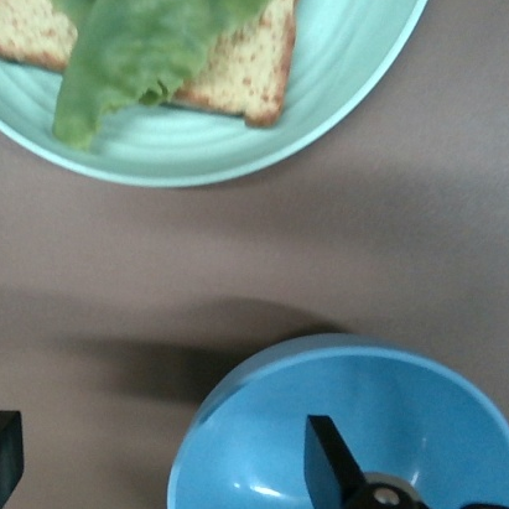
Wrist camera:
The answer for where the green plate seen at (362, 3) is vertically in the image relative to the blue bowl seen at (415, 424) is up.
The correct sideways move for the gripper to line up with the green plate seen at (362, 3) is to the right.
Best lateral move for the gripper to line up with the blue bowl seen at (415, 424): right.
